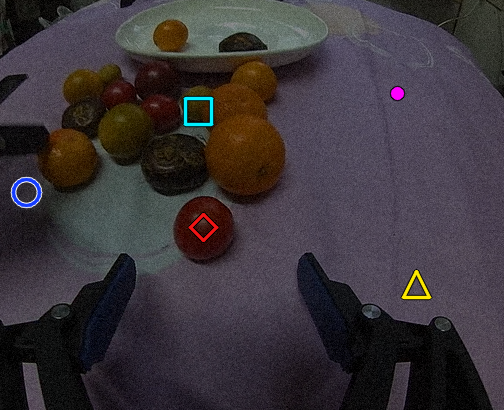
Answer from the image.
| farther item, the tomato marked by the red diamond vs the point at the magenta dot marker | The point at the magenta dot marker. |
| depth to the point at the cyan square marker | 7.4 inches. |
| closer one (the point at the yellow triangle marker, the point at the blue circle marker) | The point at the yellow triangle marker. |
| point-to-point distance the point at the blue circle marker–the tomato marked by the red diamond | 5.9 inches. |
